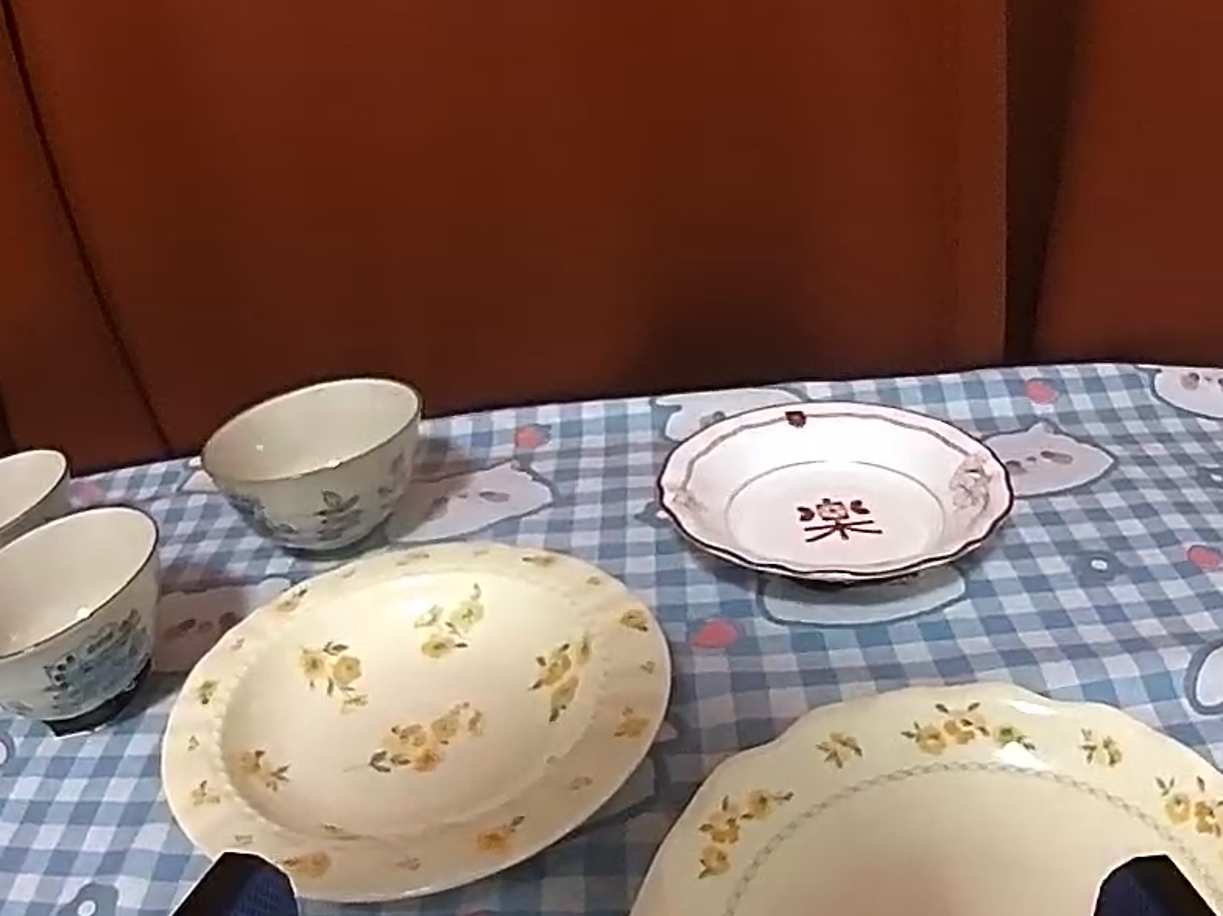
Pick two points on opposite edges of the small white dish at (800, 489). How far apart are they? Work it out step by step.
Real size ~ 17.5 cm
Opposite edges: (661, 493), (1011, 493)
Apparent size = 1011 - 661 = 350 px
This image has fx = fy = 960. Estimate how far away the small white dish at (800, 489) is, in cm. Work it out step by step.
Depth = focal length * real size / apparent size = 960 * 17.5 / 350 = 48.0 cm
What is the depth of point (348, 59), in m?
0.476
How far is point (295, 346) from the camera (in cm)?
59.3
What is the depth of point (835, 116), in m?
0.520
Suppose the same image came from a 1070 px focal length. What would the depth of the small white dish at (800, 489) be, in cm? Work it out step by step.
Depth = focal length * real size / apparent size = 1070 * 17.5 / 350 = 53.5 cm
